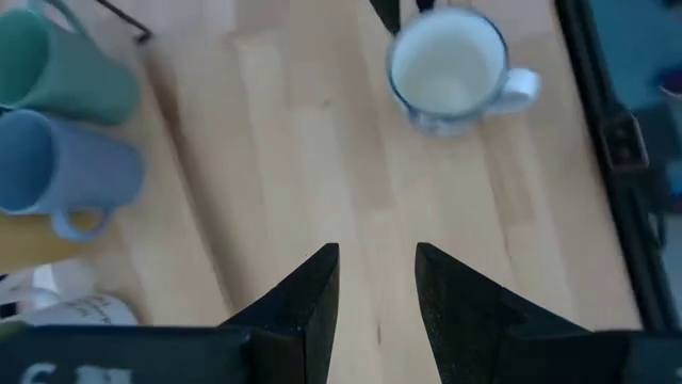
How far to the left or right of where the gripper is pointing is the teal-green mug? Use cm. Use signs: + is left. 25.6
Along the direction of approach, how far does the teal-green mug lie ahead of the tips? Use cm. 21.6
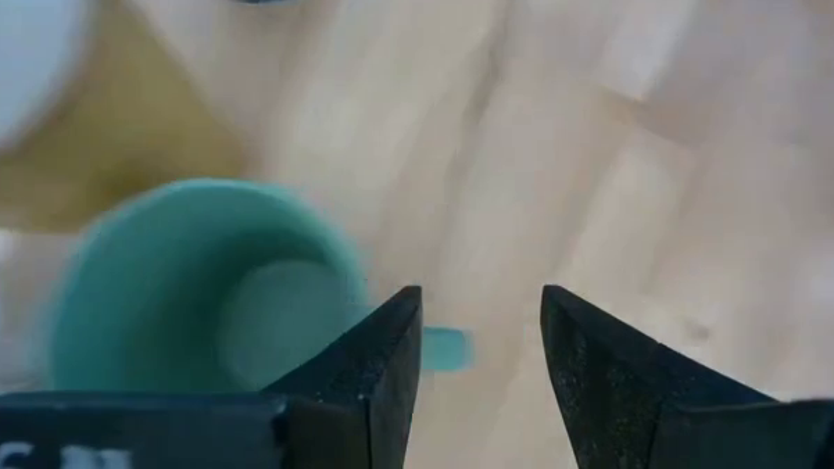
How far to the left or right of where the gripper is pointing is the teal mug? Use cm. Use signs: + is left. 11.2
Along the direction of approach, how far does the teal mug lie ahead of the tips? Use cm. 8.3
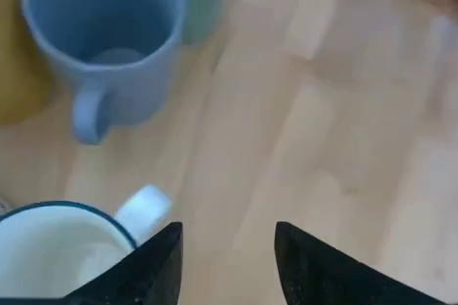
How far to the left or right of where the gripper is pointing is the mug at <108, 40>? Use cm. Positive means left. 8.4
Along the direction of approach, how far does the mug at <108, 40> lie ahead of the tips? Use cm. 18.2
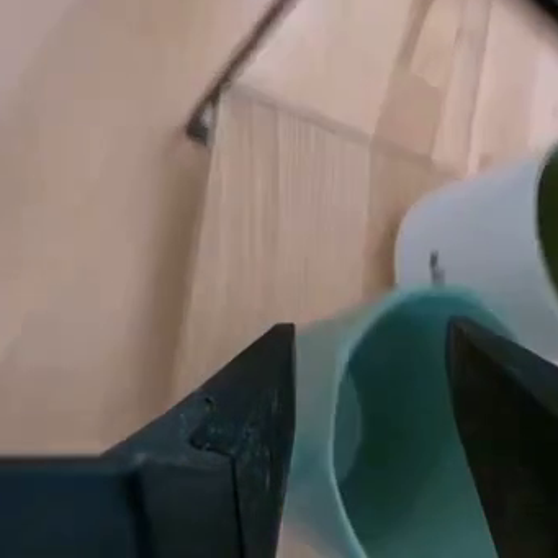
How far to the left or right of where the gripper is pointing is the mug at <532, 233>? Use cm. Positive means left. -7.6
Along the direction of approach, how far does the mug at <532, 233> lie ahead of the tips? Use cm. 10.0
